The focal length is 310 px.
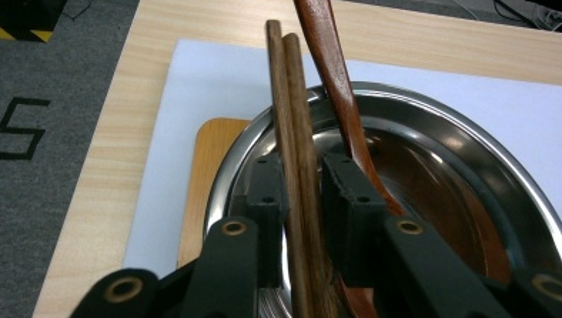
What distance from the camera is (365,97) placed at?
0.136 m

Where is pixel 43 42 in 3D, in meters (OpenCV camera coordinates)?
(-0.769, -0.379, 0.977)

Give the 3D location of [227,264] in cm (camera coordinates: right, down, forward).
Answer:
(-1.0, 2.0, 5.9)

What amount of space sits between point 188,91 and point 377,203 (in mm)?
143

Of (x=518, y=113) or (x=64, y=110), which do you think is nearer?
(x=518, y=113)

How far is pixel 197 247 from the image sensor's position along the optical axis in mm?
140

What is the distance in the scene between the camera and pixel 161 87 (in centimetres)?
20.6

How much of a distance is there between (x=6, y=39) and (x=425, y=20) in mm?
1239

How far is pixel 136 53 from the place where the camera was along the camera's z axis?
0.709 feet

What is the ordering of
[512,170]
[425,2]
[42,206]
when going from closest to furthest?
[512,170] → [42,206] → [425,2]

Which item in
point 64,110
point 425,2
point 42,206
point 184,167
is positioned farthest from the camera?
point 425,2

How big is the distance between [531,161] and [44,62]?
1.203 meters

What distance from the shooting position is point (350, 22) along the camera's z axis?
270mm

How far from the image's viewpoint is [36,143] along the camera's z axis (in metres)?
0.819

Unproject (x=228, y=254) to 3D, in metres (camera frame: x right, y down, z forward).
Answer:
(-0.010, 0.019, 0.061)

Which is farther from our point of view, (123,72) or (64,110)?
(64,110)

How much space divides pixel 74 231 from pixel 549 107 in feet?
1.050

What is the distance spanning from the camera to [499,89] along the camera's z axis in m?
0.228

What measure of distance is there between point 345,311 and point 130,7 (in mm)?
1309

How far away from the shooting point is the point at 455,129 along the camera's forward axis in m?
0.138

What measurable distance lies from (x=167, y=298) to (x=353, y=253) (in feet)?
0.143

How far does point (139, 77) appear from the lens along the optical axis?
20.6 centimetres
